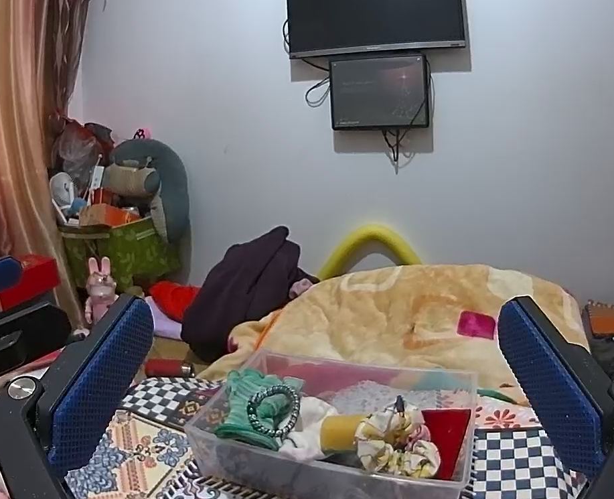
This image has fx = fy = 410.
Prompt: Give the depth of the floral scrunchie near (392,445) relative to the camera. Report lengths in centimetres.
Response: 31.6 centimetres

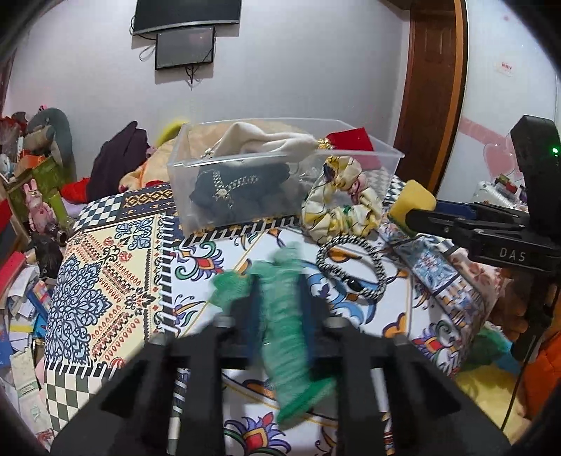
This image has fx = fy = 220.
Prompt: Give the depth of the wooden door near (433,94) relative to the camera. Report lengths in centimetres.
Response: 135.4 centimetres

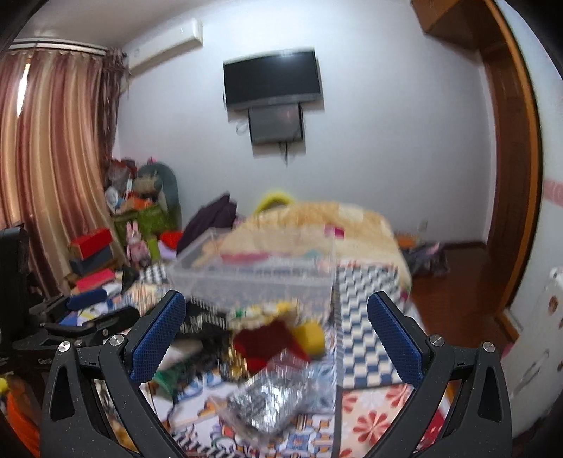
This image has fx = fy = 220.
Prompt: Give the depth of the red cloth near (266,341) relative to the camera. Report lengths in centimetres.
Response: 20.8 centimetres

